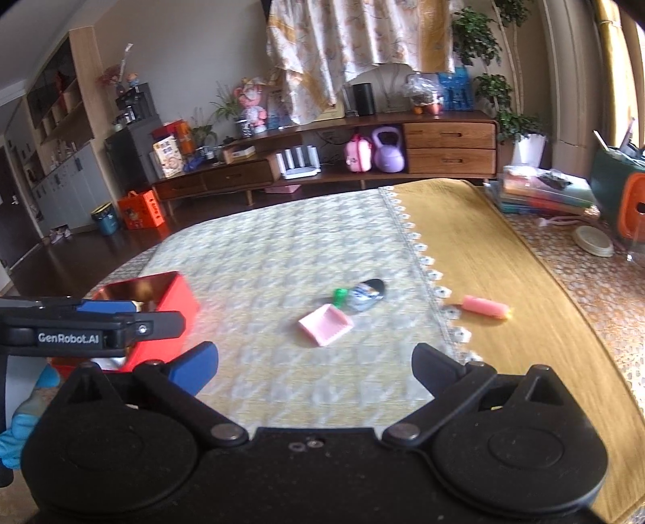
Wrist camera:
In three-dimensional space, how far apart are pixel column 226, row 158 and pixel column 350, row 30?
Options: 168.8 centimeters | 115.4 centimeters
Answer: 115.4 centimeters
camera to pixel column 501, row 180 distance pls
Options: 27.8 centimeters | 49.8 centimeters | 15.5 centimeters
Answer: 49.8 centimeters
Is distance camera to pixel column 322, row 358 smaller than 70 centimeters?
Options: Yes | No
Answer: Yes
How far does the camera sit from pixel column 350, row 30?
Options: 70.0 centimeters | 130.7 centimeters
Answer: 130.7 centimeters
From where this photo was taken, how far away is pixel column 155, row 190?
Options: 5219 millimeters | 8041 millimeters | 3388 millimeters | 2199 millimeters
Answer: 2199 millimeters
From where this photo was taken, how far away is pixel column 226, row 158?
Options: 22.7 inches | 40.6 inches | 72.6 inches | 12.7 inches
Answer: 72.6 inches
